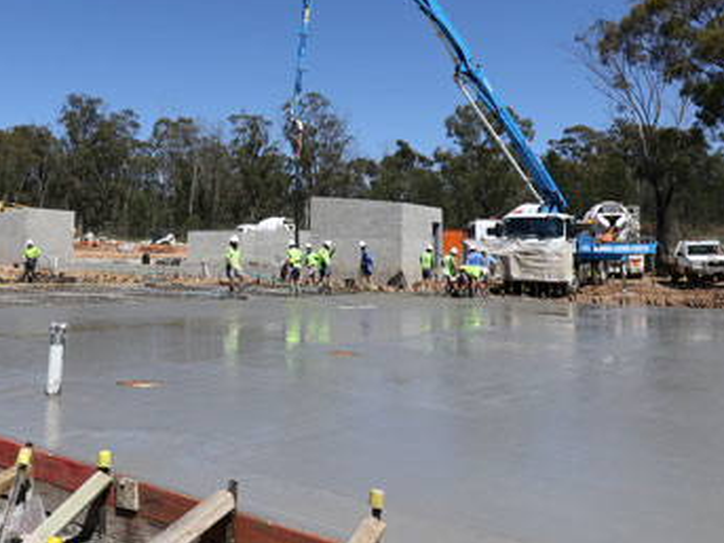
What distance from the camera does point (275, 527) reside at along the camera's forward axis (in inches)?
132

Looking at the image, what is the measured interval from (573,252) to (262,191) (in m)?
49.7

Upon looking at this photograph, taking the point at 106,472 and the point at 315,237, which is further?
the point at 315,237

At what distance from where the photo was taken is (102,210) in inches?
2874

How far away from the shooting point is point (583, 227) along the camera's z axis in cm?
2957

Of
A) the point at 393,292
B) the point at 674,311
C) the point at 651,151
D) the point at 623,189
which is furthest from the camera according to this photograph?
the point at 623,189

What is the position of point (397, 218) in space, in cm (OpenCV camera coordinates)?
(111, -186, 2594)

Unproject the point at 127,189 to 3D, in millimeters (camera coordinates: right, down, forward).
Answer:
(-24495, -8586, 73417)

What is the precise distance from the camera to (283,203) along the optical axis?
70.9m

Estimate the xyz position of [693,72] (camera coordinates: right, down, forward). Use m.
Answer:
(15.70, -9.76, 38.72)

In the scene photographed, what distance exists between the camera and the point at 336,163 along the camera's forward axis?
2781 inches

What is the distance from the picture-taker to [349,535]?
3.70 m

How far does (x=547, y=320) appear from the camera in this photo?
16171mm

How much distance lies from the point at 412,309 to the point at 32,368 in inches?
439

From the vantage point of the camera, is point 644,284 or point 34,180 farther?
point 34,180

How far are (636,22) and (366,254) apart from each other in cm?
2312

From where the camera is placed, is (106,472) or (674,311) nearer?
(106,472)

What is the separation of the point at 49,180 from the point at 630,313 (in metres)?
66.2

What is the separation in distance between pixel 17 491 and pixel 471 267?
1978 cm

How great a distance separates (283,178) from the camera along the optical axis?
71003mm

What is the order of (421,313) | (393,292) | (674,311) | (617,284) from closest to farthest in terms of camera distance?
(421,313), (674,311), (393,292), (617,284)

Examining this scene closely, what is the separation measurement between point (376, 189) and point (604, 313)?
182 ft

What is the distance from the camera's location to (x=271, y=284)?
80.7 feet
